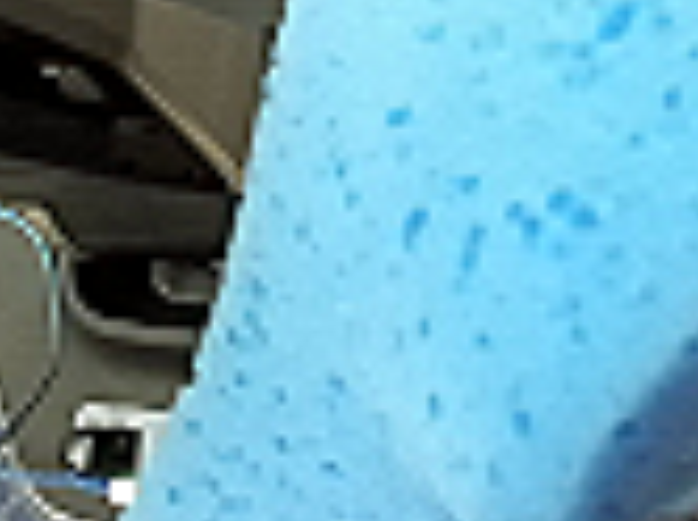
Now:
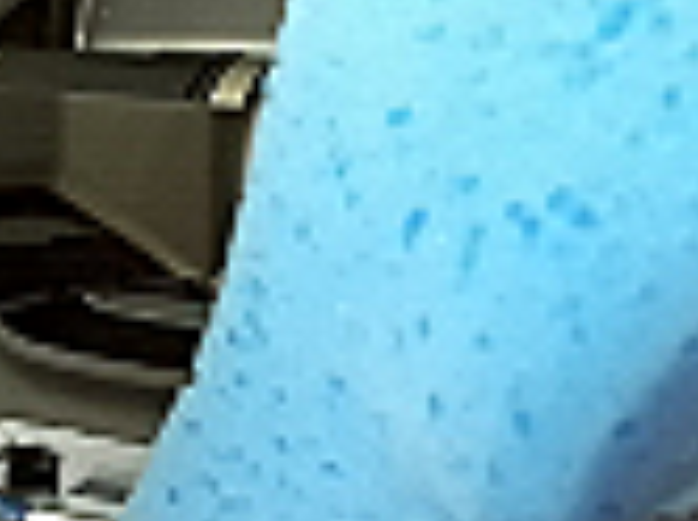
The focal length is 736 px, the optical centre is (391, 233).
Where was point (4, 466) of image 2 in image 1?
[87, 445]
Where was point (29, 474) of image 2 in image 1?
[111, 453]
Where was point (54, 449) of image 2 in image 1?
[134, 428]
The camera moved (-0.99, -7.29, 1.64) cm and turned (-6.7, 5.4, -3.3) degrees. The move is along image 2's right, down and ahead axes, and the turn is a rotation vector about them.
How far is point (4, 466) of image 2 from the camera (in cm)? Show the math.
In image 1: (87, 445)
Lens distortion: small
Corrected for the turn = (87, 445) rotated by (6.7, -5.4, 3.3) degrees = (2, 342)
Shift in y = 342 - 466 = -124 px
Pixels from centre = 342 - 233 = 109 px
Depth = (focal length * move down - pixels from centre * move ahead) / shift = (736 * (-7.29) - 109 * 1.64) / (-124) = (-5365.44 - 178.76) / (-124) = -5544.2 / (-124) = 44.7 cm
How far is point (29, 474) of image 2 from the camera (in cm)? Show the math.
In image 1: (111, 453)
Lens distortion: small
Corrected for the turn = (111, 453) rotated by (6.7, -5.4, 3.3) degrees = (27, 351)
Shift in y = 351 - 474 = -123 px
Pixels from centre = 351 - 233 = 118 px
Depth = (focal length * move down - pixels from centre * move ahead) / shift = (736 * (-7.29) - 118 * 1.64) / (-123) = (-5365.44 - 193.52) / (-123) = -5558.96 / (-123) = 45.2 cm
